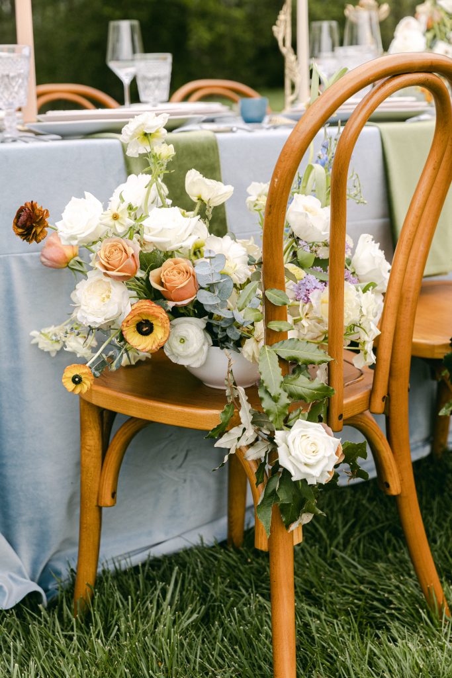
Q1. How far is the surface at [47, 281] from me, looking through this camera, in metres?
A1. Somewhere near 1.842m.

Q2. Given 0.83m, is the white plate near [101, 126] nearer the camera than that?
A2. No.

